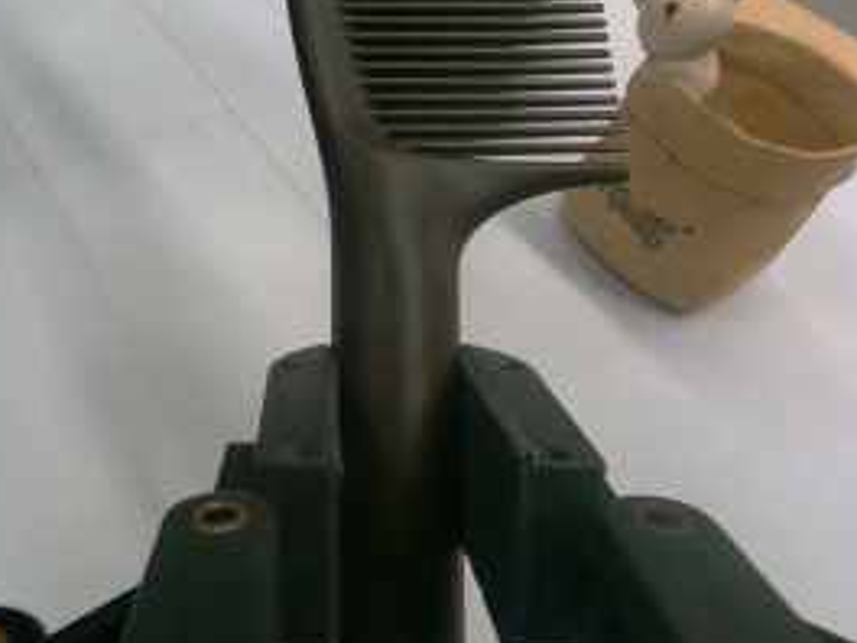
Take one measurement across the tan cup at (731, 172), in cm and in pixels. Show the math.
True size ≈ 7.1 cm
Endpoints: (635, 83), (792, 228)
Size in pixels = √((792 - 635)² + (228 - 83)²) = 214 px
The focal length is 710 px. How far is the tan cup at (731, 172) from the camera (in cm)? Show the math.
Distance = focal length × true size / size in pixels = 710 × 7.1 / 214 = 23.6 cm
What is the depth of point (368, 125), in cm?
8.7
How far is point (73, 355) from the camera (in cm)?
24.5
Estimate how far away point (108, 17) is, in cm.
36.5
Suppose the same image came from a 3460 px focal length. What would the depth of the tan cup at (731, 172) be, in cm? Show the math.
Distance = focal length × true size / size in pixels = 3460 × 7.1 / 214 = 114.8 cm
